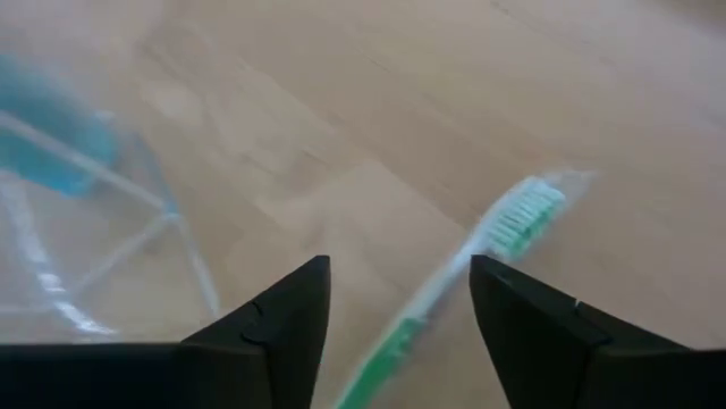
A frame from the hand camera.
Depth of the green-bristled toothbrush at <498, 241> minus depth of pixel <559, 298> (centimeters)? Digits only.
4.4
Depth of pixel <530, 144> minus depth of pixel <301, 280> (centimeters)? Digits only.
5.7
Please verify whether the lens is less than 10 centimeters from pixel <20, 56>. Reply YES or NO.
NO
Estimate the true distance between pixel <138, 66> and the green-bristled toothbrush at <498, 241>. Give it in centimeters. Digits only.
19.1
